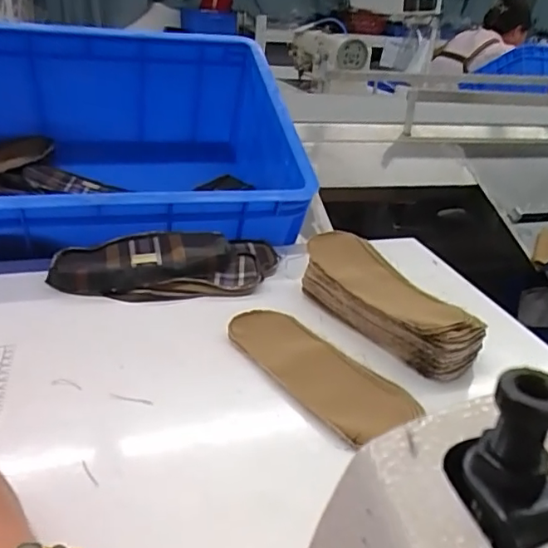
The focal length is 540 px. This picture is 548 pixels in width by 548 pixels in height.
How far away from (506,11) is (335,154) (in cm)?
174.3

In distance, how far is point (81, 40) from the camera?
0.764m

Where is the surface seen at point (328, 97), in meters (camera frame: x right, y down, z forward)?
(0.150, -0.487, 1.499)

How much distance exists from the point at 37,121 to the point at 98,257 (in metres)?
0.413

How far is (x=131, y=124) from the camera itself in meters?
0.900

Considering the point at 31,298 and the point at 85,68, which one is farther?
the point at 85,68

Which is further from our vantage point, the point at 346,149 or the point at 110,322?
the point at 346,149

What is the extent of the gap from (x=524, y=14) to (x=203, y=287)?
7.351ft

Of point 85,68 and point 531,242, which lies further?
point 531,242

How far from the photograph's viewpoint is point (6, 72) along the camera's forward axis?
78.8cm

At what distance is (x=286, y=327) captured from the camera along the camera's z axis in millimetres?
525

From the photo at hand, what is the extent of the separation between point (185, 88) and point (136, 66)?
88 mm

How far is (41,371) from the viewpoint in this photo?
44.4cm

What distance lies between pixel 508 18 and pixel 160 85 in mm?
1993

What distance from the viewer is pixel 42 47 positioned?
0.767 meters

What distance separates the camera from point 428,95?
108.4 centimetres

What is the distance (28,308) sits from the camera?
0.527 metres

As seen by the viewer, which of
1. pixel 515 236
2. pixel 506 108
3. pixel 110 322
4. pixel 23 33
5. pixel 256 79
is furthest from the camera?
pixel 506 108

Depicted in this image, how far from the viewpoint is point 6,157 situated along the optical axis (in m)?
0.841

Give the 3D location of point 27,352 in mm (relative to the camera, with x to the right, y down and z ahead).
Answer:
(-212, 67, 467)

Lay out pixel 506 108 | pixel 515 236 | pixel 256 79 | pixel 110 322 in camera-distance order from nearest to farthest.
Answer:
pixel 110 322 < pixel 256 79 < pixel 515 236 < pixel 506 108

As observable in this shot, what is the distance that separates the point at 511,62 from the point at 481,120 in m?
0.681

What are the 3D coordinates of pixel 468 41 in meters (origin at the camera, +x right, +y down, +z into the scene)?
(0.838, -0.999, 2.339)
